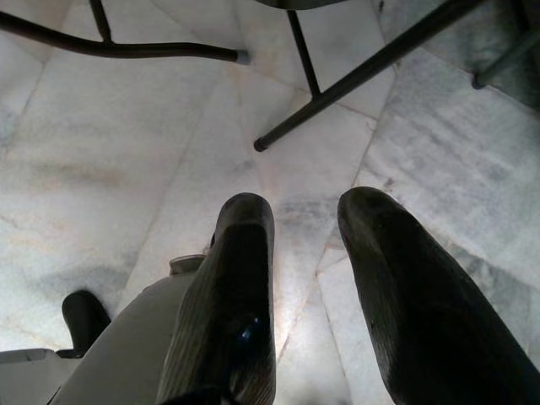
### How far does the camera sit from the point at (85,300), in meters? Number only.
0.633

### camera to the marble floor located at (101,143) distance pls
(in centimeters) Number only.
64.8

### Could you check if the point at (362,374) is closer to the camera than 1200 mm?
Yes

